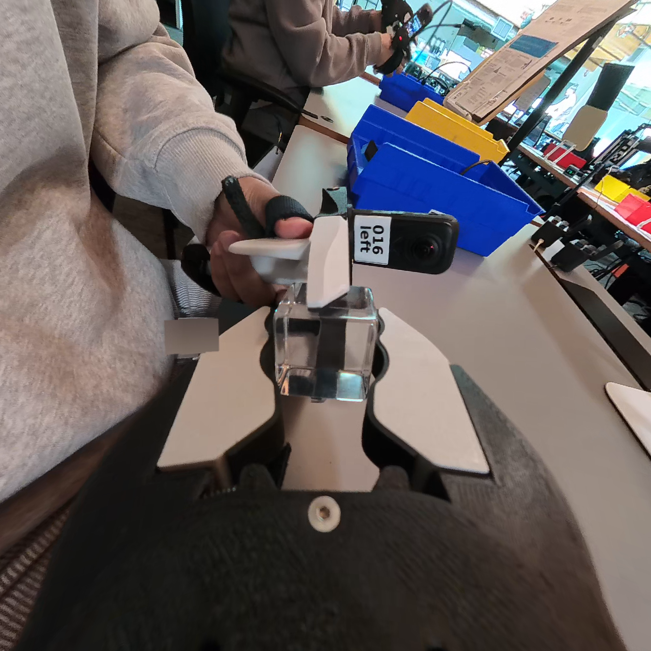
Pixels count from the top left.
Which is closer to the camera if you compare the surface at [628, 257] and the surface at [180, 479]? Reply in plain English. It looks like the surface at [180, 479] is nearer.
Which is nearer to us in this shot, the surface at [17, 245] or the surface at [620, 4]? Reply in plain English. The surface at [17, 245], by the look of it.
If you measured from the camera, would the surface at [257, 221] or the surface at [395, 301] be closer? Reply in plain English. That's the surface at [257, 221].
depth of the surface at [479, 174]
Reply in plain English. Somewhere near 57 centimeters.
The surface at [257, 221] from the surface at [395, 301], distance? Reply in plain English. Best guess: 21 centimeters.
